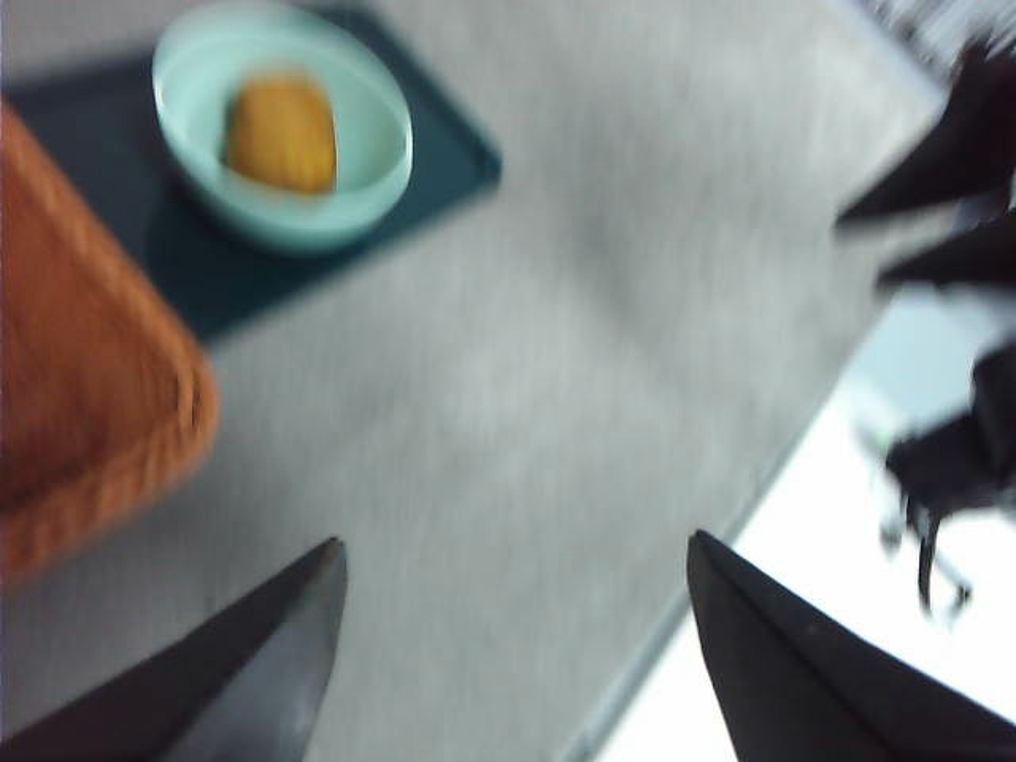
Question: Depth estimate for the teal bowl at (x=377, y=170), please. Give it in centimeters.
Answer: Roughly 39.4 centimeters from the viewpoint.

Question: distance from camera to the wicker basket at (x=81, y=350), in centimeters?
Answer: Looks like 29.2 centimeters.

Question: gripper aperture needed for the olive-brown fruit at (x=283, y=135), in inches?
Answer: Best guess: 2.0 inches.

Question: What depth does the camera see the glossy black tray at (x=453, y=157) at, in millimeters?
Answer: That's 464 millimeters.

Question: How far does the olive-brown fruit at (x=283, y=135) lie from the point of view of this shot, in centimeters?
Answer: Its depth is about 35.6 centimeters.

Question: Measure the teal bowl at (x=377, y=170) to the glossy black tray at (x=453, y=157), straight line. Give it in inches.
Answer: I'd say 3.3 inches.

